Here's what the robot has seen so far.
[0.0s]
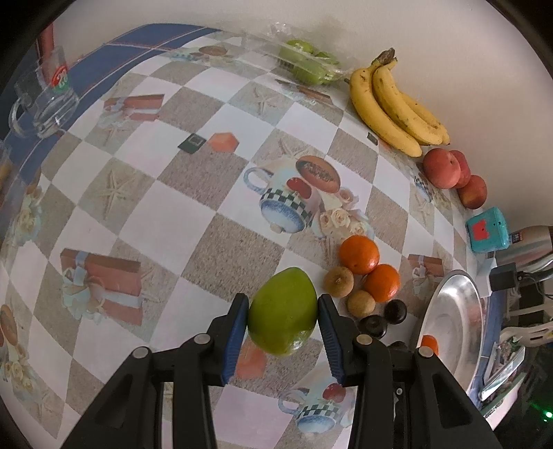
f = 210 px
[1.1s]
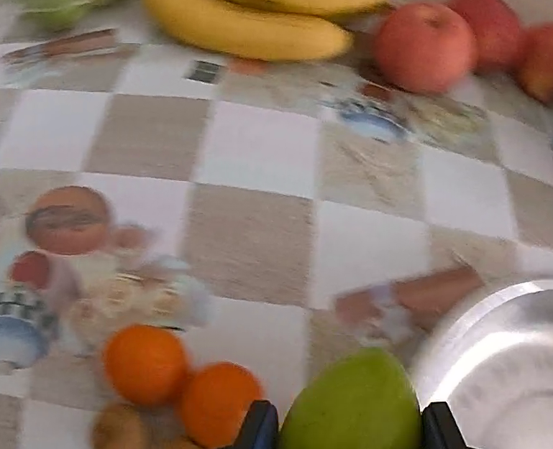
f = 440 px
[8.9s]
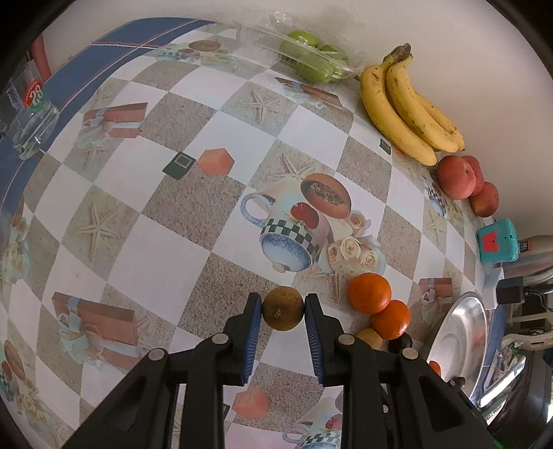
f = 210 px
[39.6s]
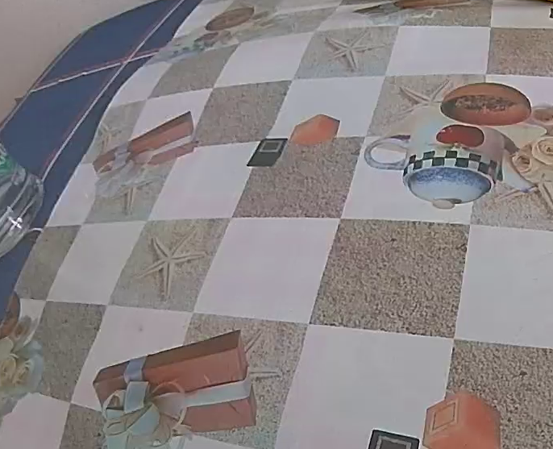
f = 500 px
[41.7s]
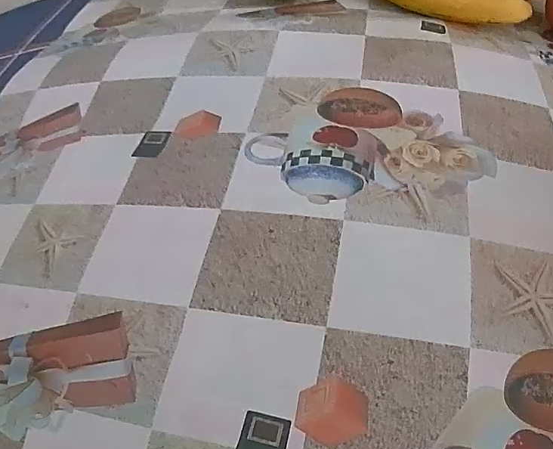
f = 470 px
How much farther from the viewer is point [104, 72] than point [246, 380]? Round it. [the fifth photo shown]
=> 6 in.
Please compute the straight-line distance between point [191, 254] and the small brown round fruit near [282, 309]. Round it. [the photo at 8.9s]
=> 3 in.
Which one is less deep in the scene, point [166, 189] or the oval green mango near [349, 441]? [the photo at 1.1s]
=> The oval green mango near [349, 441].
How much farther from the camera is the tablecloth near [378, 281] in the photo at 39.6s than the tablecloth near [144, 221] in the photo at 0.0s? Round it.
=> 3 in.
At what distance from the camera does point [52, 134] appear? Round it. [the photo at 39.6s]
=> 19 in.
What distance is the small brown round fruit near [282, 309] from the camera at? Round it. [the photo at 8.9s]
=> 4 in.
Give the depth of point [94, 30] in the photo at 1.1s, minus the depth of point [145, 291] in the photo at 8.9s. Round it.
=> 7 in.
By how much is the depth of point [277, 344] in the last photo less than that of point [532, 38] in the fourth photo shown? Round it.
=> 4 in.
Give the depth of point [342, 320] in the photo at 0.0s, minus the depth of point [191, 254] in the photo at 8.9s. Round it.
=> -2 in.
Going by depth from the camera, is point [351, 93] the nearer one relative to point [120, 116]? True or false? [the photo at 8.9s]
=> False.
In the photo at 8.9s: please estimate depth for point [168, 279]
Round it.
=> 5 in.
